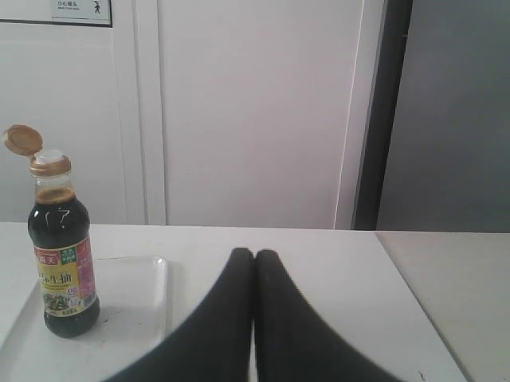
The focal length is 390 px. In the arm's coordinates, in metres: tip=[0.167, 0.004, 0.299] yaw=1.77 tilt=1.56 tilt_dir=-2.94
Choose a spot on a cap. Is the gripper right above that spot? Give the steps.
Cap: pixel (21, 139)
Where the gripper would land: below the image
Gap right in the image ≈ -0.254 m
Gap up in the image ≈ 0.326 m
Image right, in the arm's axes = (cos(yaw), sin(yaw)) = (cos(1.77), sin(1.77)) = (-0.198, 0.980)
Image up, in the arm's axes = (-sin(yaw), cos(yaw)) = (-0.980, -0.198)
Move = gap right × image right + gap up × image up = -0.254 × (-0.198, 0.980) + 0.326 × (-0.980, -0.198) = (-0.269, -0.313) m
New position = tip + move = (0.167, 0.004) + (-0.269, -0.313) = (-0.102, -0.309) m
Distance to move = √((-0.269)² + (-0.313)²) = 0.413 m
Lined up (within 0.02 m)? 0.413 ≥ 0.02, so no
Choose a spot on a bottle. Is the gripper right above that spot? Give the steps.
Bottle: pixel (59, 222)
Where the gripper would land: below the image
Gap right in the image ≈ -0.223 m
Gap up in the image ≈ 0.307 m
Image right, in the arm's axes = (cos(yaw), sin(yaw)) = (cos(1.77), sin(1.77)) = (-0.198, 0.980)
Image up, in the arm's axes = (-sin(yaw), cos(yaw)) = (-0.980, -0.198)
Move = gap right × image right + gap up × image up = -0.223 × (-0.198, 0.980) + 0.307 × (-0.980, -0.198) = (-0.257, -0.279) m
New position = tip + move = (0.167, 0.004) + (-0.257, -0.279) = (-0.090, -0.275) m
Distance to move = √((-0.257)² + (-0.279)²) = 0.379 m
Lined up (within 0.02 m)? 0.379 ≥ 0.02, so no
